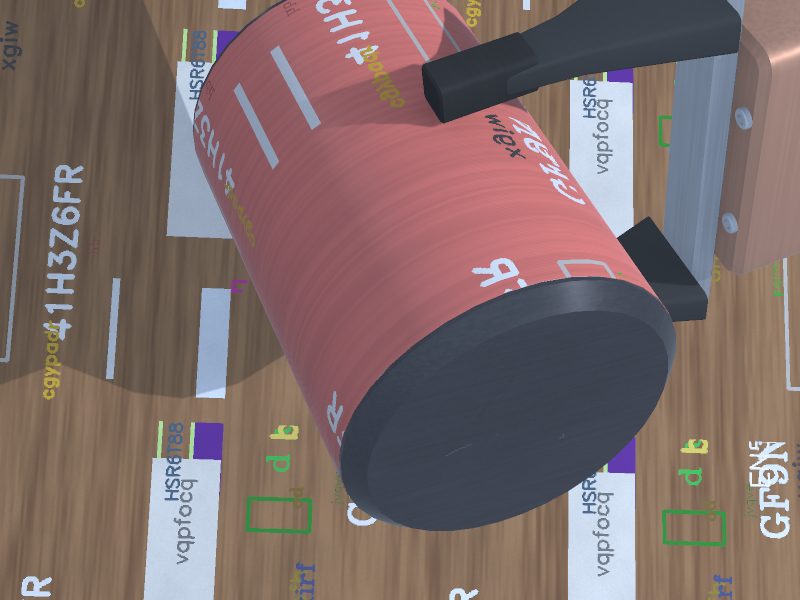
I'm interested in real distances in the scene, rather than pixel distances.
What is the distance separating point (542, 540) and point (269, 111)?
396 millimetres

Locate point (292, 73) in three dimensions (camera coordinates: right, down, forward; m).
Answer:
(-0.023, -0.049, 0.301)

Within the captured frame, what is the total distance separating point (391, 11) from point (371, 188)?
0.178 feet

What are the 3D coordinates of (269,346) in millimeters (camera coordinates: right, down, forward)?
(-62, 22, 664)

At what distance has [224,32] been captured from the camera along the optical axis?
2.275ft

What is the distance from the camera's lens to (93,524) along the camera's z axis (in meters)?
0.642

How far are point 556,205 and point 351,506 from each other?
39.8 cm

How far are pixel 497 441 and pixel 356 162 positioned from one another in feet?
0.206

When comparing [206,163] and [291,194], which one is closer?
[291,194]

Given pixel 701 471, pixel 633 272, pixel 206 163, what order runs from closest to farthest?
pixel 633 272, pixel 206 163, pixel 701 471

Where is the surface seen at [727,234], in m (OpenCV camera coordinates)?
(0.079, -0.016, 0.335)

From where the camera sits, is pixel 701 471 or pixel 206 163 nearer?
pixel 206 163

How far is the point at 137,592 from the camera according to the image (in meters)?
0.638

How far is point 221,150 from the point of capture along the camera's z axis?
31.3cm

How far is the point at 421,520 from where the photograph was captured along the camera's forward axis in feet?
0.949

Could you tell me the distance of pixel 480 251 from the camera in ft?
0.852

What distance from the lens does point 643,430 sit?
66.6 centimetres

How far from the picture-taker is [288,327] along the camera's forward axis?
286 mm

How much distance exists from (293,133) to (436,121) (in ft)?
0.103

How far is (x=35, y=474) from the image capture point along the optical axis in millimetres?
645

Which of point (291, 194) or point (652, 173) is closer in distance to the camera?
point (291, 194)

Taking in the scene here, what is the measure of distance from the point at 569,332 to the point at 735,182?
0.082 m

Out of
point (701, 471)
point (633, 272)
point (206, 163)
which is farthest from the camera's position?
point (701, 471)
